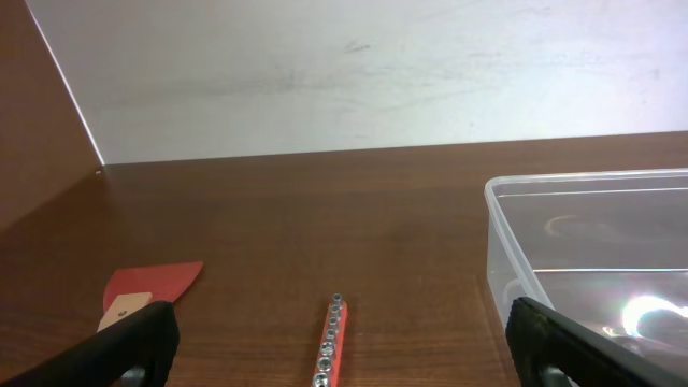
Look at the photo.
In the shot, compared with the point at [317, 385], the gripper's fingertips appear higher.
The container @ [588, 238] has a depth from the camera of 0.316 m.
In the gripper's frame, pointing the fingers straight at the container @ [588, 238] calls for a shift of 0.223 m right and 0.102 m down.
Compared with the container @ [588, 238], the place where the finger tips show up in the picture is lower.
